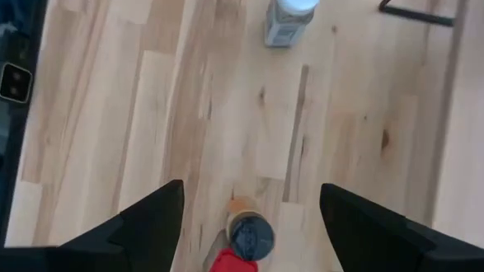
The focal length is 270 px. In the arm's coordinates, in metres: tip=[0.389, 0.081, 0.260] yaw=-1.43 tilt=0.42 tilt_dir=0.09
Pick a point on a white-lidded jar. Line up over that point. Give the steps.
White-lidded jar: pixel (290, 10)
Spot straight below the gripper: (232, 173)
Gap right in the picture ≈ 0.057 m
Gap up in the picture ≈ 0.173 m
Picture right, in the arm's axes = (cos(yaw), sin(yaw)) = (cos(-1.43), sin(-1.43)) = (0.140, -0.990)
Picture up, in the arm's axes = (-sin(yaw), cos(yaw)) = (0.990, 0.140)
Move = gap right · picture right + gap up · picture up = 0.057 · (0.140, -0.990) + 0.173 · (0.990, 0.140) = (0.179, -0.032) m
New position = tip + move = (0.389, 0.081) + (0.179, -0.032) = (0.568, 0.049) m
Distance to move = √(0.179² + (-0.032)²) = 0.182 m
Lined up before the move (within 0.02 m)? 0.182 ≥ 0.02, so no
